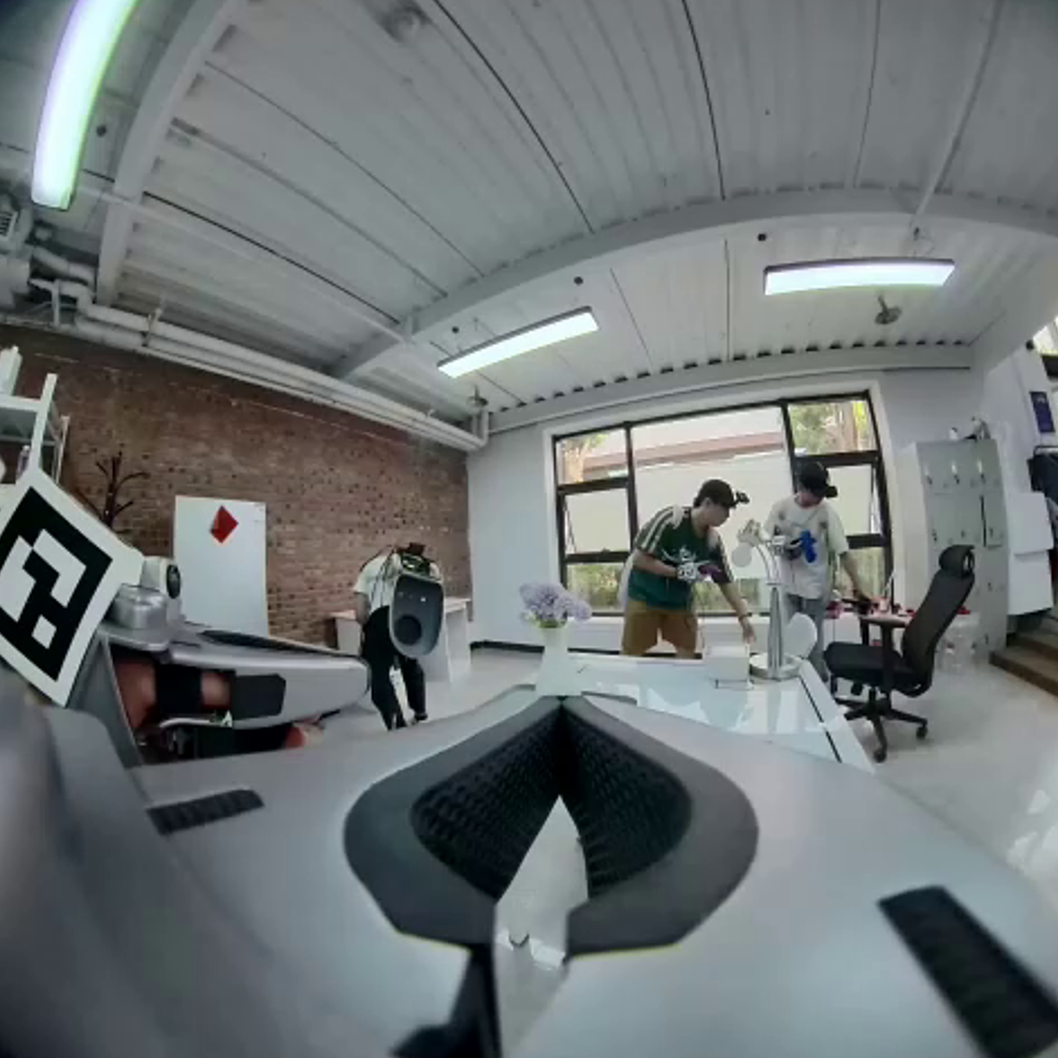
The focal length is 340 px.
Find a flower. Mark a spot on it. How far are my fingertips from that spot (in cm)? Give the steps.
Where the fingertips would meet: at (549, 698), depth: about 10.7 cm
Flower: at (552, 604), depth: about 68.3 cm
Forward = object depth - fingertip depth = 68.3 - 10.7 = 57.6 cm
Right of the fingertips: about -2.9 cm
Down from the fingertips: about 8.0 cm
Straight-line distance = sqrt(forward^2 + right^2 + down^2) = sqrt(57.6^2 + (-2.9)^2 + 8.0^2) = 58.2 cm
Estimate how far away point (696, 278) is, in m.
1.858
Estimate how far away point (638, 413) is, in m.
3.468
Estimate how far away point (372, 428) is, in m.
2.951
